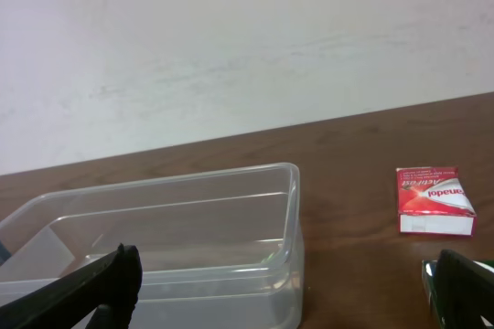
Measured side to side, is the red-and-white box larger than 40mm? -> Yes
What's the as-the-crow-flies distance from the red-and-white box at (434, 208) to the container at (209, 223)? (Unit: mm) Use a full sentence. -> Between the red-and-white box at (434, 208) and the container at (209, 223), the distance is 239mm.
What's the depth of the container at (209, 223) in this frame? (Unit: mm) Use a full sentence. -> By my estimate, the container at (209, 223) is 334mm from the camera.
